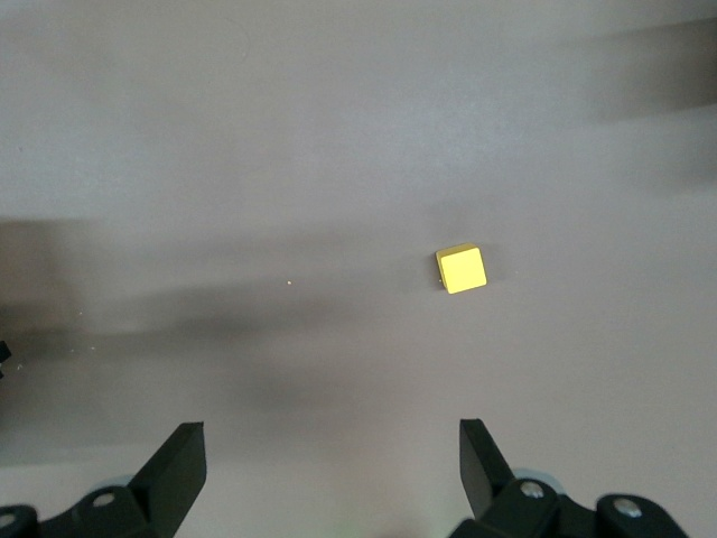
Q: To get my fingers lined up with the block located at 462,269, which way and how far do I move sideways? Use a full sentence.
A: The left/right displacement of the block located at 462,269 relative to the tool tip is 14.1 cm right.
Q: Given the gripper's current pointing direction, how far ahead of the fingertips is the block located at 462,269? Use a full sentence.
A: Along the tool axis, the block located at 462,269 sits beyond the tool tip by 38.4 cm.
